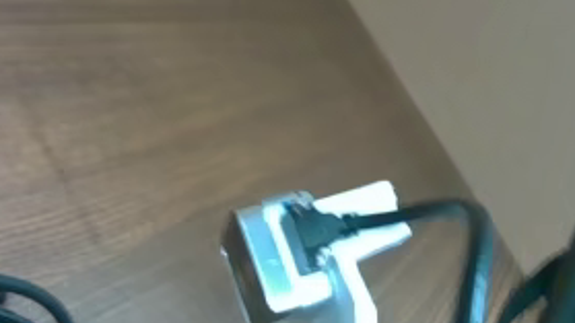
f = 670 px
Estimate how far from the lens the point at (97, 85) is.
42.9 centimetres.
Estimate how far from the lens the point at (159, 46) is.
49.1 centimetres.
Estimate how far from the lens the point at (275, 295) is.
21.5 centimetres.
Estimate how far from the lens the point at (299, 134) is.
56.2 centimetres.
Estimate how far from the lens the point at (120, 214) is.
39.1 centimetres.
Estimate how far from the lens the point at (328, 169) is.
56.6 centimetres.
